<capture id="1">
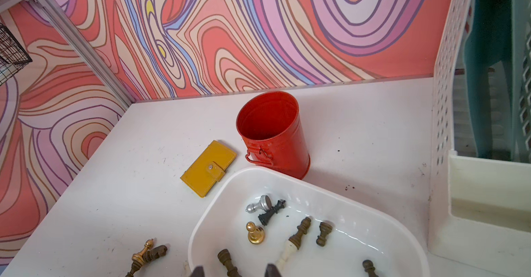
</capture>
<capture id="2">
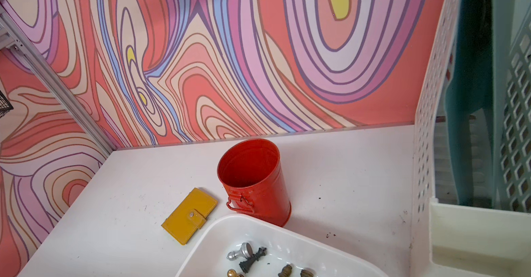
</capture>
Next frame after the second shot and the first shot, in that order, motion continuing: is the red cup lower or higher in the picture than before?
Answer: higher
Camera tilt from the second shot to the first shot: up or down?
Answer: down
